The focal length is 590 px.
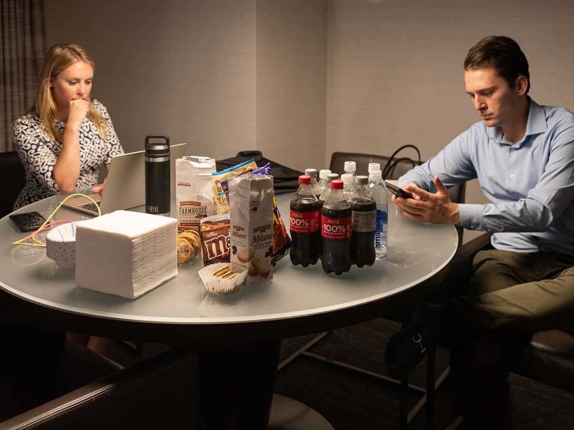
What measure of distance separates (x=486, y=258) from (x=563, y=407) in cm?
75

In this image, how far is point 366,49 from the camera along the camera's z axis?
362cm

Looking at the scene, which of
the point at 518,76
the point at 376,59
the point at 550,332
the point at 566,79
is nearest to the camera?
the point at 550,332

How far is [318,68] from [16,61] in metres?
2.02

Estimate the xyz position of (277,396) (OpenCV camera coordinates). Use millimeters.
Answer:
(-36, 693, 2241)

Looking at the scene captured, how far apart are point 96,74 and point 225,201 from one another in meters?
2.93

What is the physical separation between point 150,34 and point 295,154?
3.91 ft

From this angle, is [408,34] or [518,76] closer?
[518,76]

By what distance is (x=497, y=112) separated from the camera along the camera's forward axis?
6.89ft

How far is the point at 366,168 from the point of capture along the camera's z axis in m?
2.73

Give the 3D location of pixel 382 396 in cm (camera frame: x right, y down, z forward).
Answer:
(39, 75, 240)

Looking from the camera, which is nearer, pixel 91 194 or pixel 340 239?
pixel 340 239

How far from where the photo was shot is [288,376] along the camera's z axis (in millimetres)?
2559

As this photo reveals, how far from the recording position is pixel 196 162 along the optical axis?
1.59 m

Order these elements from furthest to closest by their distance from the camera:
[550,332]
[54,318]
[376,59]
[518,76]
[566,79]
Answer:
[376,59] → [566,79] → [518,76] → [550,332] → [54,318]

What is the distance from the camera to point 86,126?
8.96 ft

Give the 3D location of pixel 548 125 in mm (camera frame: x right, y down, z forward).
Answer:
(925, -317, 2069)

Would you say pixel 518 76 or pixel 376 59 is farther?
pixel 376 59

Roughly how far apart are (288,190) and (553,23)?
1.74 metres

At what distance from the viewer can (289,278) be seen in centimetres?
143

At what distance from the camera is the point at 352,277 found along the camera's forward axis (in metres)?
1.44

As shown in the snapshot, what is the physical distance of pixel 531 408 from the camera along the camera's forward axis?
7.61 ft

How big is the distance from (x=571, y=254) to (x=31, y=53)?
3620mm
